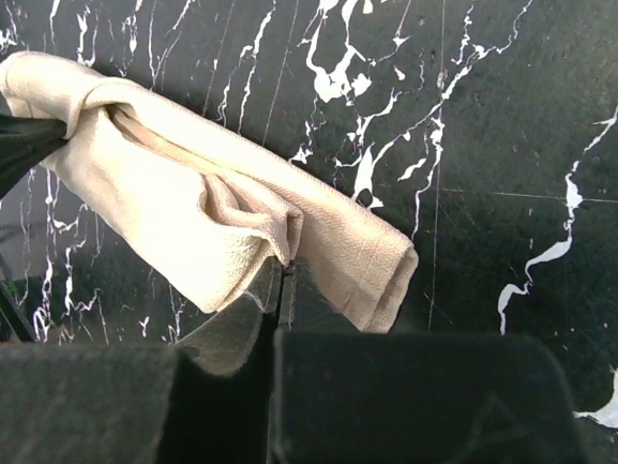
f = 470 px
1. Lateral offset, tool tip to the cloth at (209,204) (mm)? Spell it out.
Thirty-three millimetres left
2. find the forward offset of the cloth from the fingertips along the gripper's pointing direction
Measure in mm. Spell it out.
Forty-five millimetres
